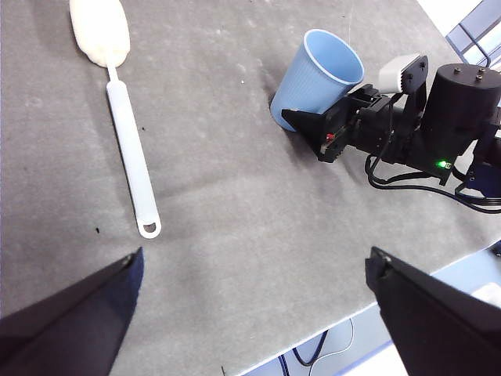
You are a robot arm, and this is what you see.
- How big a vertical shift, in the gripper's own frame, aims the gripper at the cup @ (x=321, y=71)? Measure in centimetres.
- Up: 5.7 centimetres.
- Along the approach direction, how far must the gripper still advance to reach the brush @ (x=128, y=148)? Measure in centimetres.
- 21.0 centimetres.
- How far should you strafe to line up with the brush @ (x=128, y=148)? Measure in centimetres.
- Left: 11.9 centimetres.
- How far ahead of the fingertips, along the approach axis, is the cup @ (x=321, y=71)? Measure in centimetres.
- 26.2 centimetres.
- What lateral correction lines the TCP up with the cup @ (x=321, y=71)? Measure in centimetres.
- Right: 6.5 centimetres.
